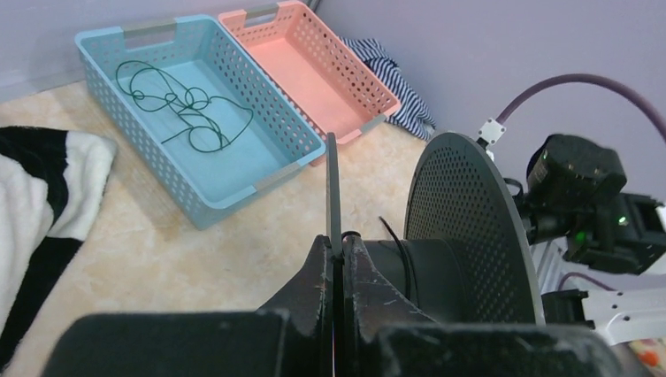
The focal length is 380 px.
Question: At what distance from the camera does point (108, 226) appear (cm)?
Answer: about 46.0 centimeters

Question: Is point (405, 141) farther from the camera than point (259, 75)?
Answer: yes

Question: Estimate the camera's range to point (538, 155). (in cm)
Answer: about 36.2 centimeters

